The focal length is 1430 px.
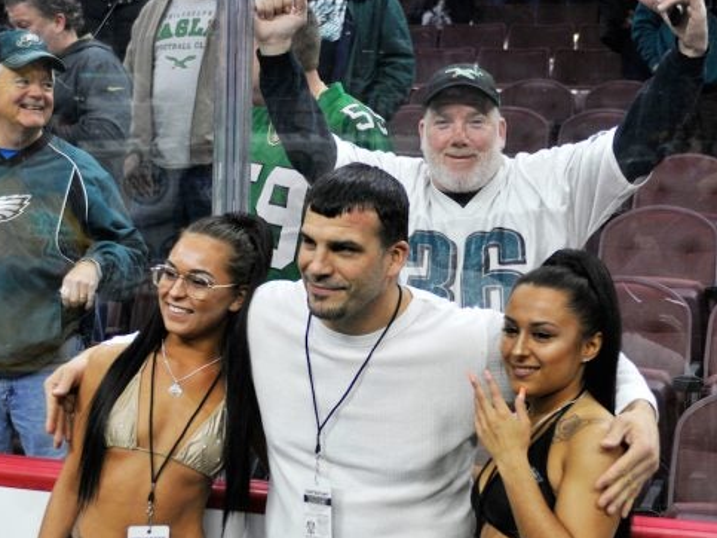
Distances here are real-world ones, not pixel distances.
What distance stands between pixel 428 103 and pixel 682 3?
674 millimetres

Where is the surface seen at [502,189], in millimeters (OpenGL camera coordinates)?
(340, 188, -3391)

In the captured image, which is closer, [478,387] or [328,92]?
[478,387]

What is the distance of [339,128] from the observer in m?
3.58

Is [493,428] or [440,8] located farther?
[440,8]

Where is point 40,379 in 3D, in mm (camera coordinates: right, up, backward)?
(-803, -280, -3607)

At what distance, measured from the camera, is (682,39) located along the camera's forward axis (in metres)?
3.12

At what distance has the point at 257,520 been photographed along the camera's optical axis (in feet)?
10.3

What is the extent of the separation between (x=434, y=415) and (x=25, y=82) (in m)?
1.72

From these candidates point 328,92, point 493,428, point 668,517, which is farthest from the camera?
point 328,92

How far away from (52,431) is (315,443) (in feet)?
2.02

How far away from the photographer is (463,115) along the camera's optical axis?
345cm

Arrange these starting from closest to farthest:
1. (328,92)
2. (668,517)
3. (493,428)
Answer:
(493,428) < (668,517) < (328,92)

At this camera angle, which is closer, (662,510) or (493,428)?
(493,428)

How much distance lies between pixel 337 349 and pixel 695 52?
1098 millimetres

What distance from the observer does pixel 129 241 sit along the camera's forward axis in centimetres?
369

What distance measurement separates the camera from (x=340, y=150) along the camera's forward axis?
3.54 m

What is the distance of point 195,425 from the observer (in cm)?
288

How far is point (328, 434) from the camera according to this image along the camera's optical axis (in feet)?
8.68

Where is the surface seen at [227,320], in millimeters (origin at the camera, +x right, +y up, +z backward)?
(-268, -105, -2932)

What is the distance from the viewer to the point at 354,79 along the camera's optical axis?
144 inches

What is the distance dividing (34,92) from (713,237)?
5.85 feet

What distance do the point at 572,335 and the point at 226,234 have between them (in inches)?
30.6
